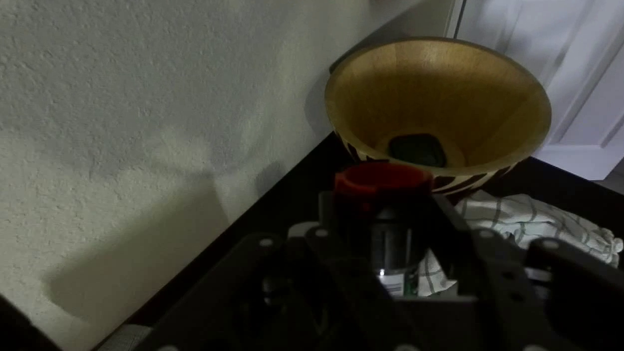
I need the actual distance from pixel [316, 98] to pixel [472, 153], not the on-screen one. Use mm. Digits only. 280
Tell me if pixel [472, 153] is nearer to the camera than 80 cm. Yes.
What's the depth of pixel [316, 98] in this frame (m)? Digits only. 0.627
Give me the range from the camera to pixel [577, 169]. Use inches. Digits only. 57.8
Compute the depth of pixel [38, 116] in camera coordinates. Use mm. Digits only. 297
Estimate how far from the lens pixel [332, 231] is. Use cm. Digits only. 12.8
